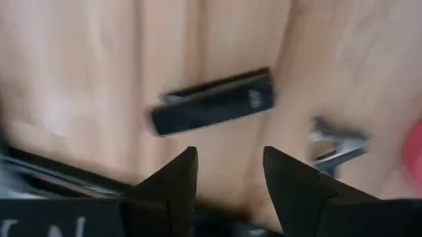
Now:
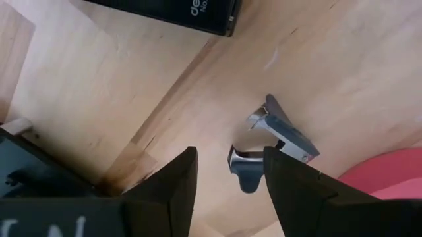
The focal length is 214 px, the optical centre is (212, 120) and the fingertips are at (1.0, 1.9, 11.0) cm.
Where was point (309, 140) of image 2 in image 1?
[358, 131]
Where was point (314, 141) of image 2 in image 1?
[366, 129]
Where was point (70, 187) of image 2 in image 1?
[225, 222]
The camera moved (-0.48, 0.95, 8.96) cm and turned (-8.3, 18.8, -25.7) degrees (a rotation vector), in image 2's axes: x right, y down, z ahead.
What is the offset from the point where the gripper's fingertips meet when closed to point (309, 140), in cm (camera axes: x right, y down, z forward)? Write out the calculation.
Same point in image 1: (358, 131)
Lens distortion: small
Without the rotation = (358, 131) rotated by (8.3, -18.8, 25.7) degrees = (263, 140)
Shift in x = 263 - 309 = -46 px
Pixels from centre = 263 - 212 = 51 px
Depth = (focal length * move right - pixels from centre * move ahead) / shift = (214 * (-0.48) - 51 * 8.96) / (-46) = (-102.72 - 456.96) / (-46) = -559.68 / (-46) = 12.2 cm
Right of the camera = (x - centre x) * depth / focal length = (309 - 212) * 12.2 / 214 = 5.5 cm
Down from the camera = (y - centre y) * depth / focal length = (140 - 120) * 12.2 / 214 = 1.1 cm
Offset = (right, down, depth) - fingertips = (5.5, 1.1, 12.2) - (1.0, 1.9, 11.0) = (4.5, -0.8, 1.2) cm
Between the fingers? maybe
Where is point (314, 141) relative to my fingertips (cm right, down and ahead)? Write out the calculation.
Same point in image 1: (366, 129)
Lens distortion: small
Without the rotation = (366, 129) rotated by (8.3, -18.8, 25.7) degrees = (269, 141)
Shift in x = 269 - 314 = -45 px
Pixels from centre = 269 - 212 = 57 px
Depth = (focal length * move right - pixels from centre * move ahead) / shift = (214 * (-0.48) - 57 * 8.96) / (-45) = (-102.72 - 510.72) / (-45) = -613.44 / (-45) = 13.6 cm
Right of the camera = (x - centre x) * depth / focal length = (314 - 212) * 13.6 / 214 = 6.5 cm
Down from the camera = (y - centre y) * depth / focal length = (141 - 120) * 13.6 / 214 = 1.3 cm
Offset = (right, down, depth) - fingertips = (6.5, 1.3, 13.6) - (1.0, 1.9, 11.0) = (5.5, -0.6, 2.6) cm
Between the fingers? no
